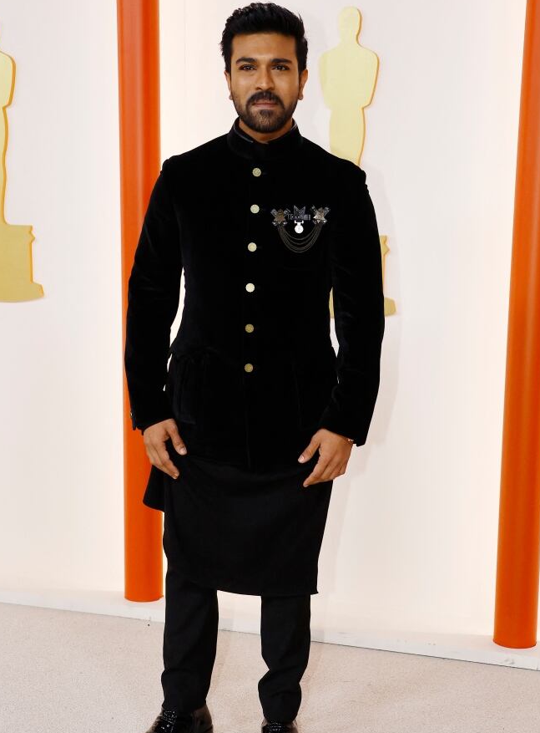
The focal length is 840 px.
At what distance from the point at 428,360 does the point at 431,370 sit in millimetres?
31

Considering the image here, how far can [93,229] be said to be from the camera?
262cm

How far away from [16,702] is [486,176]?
1837mm

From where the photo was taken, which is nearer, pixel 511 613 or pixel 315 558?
pixel 315 558

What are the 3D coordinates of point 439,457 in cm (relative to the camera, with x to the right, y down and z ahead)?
(50, 27, 247)

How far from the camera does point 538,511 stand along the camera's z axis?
231 centimetres

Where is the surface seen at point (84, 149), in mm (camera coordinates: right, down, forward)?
(-566, -663, 2588)

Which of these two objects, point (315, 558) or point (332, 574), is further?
point (332, 574)

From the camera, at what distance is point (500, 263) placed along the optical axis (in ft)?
7.76

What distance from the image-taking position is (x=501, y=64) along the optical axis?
230 cm

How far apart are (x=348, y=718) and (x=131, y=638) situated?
726 millimetres

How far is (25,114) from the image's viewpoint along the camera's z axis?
2611mm

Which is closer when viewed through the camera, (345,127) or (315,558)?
(315,558)

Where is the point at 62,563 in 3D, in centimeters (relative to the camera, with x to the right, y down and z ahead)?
(-69, 66, 279)

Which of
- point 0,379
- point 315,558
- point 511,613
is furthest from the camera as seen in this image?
point 0,379

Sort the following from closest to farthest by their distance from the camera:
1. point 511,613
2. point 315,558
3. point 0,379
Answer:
point 315,558
point 511,613
point 0,379

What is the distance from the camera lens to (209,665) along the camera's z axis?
1.84 m

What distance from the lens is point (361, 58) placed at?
2.35 meters

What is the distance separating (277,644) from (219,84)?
1588mm

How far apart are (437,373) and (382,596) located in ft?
2.31

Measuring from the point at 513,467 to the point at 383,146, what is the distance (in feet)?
3.15

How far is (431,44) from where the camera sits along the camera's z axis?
232 centimetres

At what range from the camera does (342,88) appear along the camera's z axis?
237cm
